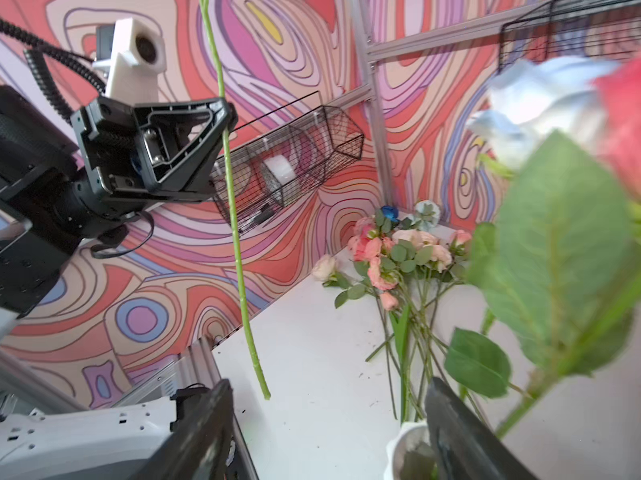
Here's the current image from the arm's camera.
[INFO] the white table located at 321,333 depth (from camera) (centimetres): 63.7
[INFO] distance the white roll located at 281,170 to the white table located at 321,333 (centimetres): 35.8
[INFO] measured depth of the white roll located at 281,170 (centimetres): 56.7
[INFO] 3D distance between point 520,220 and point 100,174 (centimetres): 25.7
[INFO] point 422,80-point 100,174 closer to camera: point 100,174
